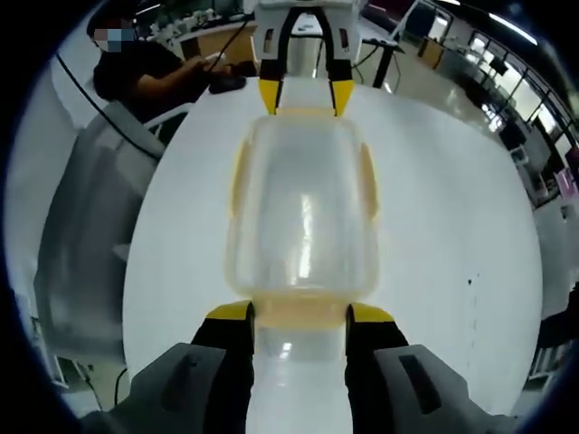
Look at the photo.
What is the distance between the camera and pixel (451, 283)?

approx. 221 mm

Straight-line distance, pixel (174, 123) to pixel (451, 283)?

approx. 753 mm

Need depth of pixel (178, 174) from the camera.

approx. 279 mm

